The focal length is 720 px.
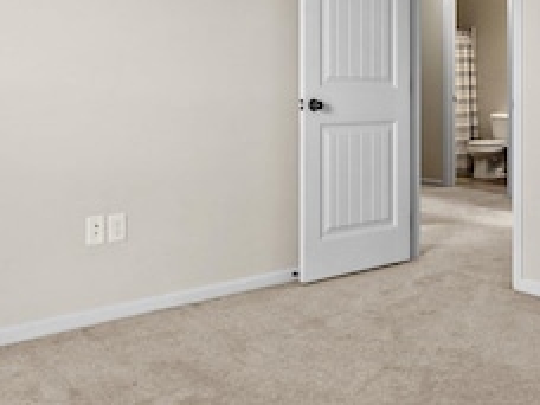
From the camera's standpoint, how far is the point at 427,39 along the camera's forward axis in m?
7.43

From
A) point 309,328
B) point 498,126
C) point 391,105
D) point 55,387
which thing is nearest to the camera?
point 55,387

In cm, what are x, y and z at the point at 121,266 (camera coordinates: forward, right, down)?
(344, -66, 28)

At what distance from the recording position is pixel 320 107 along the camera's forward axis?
3.77 metres

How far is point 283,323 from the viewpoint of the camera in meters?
3.28

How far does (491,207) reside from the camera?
626cm

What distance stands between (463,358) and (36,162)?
1.92m

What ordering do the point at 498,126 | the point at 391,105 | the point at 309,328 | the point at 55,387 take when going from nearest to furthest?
1. the point at 55,387
2. the point at 309,328
3. the point at 391,105
4. the point at 498,126

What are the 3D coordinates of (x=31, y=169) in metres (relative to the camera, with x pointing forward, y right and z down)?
(3.16, -0.98, -0.15)

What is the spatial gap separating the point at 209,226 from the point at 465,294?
52.3 inches

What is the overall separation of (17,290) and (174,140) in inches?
36.5

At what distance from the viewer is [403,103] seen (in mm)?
4126

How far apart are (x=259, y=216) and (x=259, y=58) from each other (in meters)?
0.83

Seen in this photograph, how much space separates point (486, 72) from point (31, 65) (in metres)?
6.59

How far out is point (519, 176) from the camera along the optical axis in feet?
11.6

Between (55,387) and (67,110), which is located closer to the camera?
(55,387)

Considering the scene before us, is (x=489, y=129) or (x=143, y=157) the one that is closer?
(x=143, y=157)

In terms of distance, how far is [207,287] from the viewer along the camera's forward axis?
3.69m

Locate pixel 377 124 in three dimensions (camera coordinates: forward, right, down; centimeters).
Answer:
(403, 62, -45)

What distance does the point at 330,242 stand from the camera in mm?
3937

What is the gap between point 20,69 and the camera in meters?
3.08

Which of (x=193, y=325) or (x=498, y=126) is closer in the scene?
(x=193, y=325)

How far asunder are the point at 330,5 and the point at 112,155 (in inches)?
54.4
